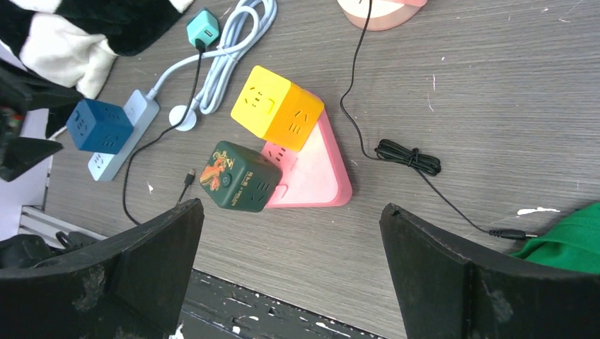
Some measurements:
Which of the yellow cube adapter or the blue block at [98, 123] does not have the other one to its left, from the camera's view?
The blue block.
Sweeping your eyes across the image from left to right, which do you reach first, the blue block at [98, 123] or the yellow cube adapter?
The blue block.
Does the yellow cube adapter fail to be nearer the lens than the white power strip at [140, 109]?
No.
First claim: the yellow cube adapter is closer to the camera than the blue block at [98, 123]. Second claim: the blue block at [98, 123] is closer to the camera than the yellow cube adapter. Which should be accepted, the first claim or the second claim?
The first claim.
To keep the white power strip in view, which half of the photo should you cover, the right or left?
Right.
